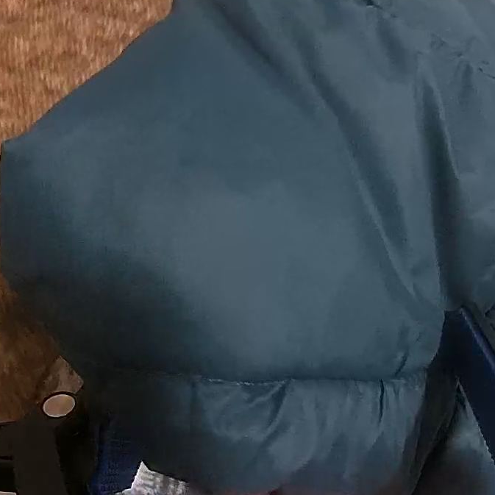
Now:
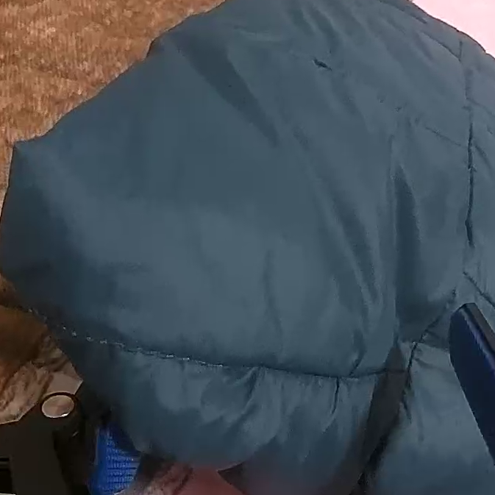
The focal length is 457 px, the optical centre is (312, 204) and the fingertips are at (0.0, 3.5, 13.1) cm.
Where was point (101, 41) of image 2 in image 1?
out of view
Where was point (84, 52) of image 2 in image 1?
out of view
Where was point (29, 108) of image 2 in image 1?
[72, 51]
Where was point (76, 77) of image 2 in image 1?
[126, 18]
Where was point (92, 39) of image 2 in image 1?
out of view
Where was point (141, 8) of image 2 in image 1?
out of view
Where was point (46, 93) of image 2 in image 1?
[92, 34]
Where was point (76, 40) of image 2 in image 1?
out of view
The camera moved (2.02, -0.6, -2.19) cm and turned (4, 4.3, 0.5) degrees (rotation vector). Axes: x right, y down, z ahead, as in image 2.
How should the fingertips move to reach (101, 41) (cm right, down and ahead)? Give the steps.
Same point in image 1: out of view, so can't triangulate
Estimated depth: about 21.1 cm
Right of the camera: about -11.2 cm
Down from the camera: about -8.6 cm
Offset = (right, down, depth) - fingertips = (-11.2, -8.6, 21.1) - (0.0, 3.5, 13.1) = (-11.2, -12.1, 8.0) cm
Between the fingers? no
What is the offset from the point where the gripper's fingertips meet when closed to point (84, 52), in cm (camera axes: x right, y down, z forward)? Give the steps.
Same point in image 1: out of view, so can't triangulate
Estimated depth: about 20.3 cm
Right of the camera: about -11.6 cm
Down from the camera: about -7.7 cm
Offset = (right, down, depth) - fingertips = (-11.6, -7.7, 20.3) - (0.0, 3.5, 13.1) = (-11.6, -11.2, 7.2) cm
Between the fingers? no
